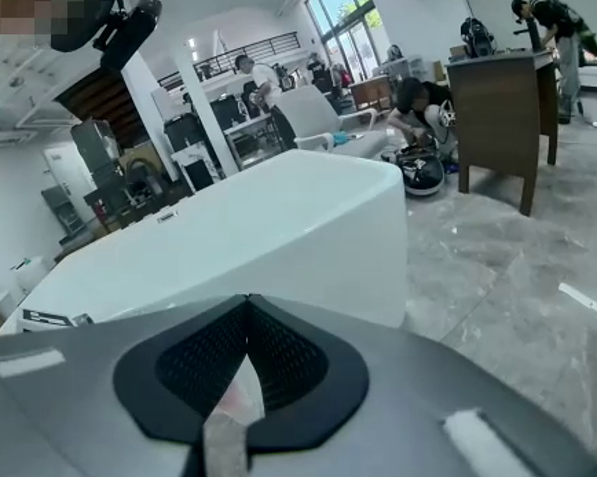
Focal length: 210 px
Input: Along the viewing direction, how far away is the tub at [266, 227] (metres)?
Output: 1.02 metres.
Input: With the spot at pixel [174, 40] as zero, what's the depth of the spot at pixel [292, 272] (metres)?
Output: -1.30 metres.
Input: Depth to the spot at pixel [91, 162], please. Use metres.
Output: 2.11 metres.
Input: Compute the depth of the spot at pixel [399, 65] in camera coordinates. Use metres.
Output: 3.85 metres.
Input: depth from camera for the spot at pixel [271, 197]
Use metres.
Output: 1.00 metres.
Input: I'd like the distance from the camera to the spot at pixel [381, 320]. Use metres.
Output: 0.68 metres.
